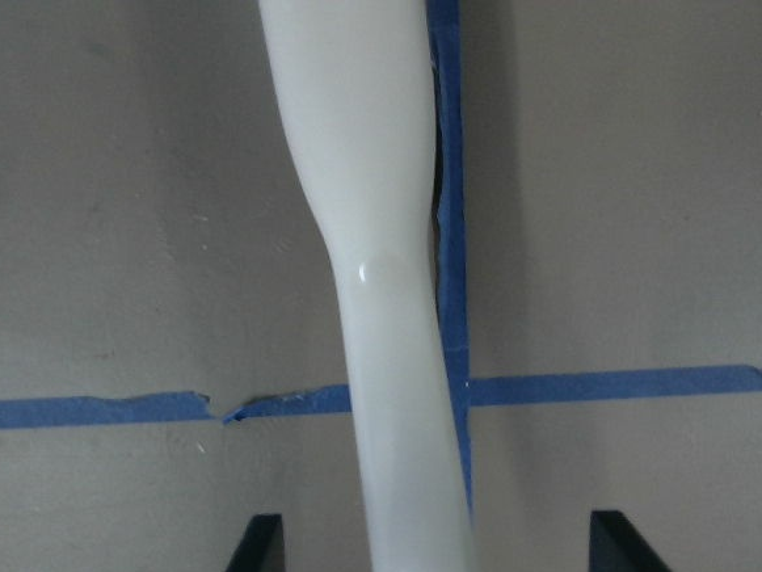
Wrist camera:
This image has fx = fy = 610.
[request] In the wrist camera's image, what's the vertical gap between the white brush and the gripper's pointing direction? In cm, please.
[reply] Up by 12.0 centimetres.
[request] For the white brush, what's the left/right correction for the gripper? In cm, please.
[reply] Left by 2.1 centimetres.
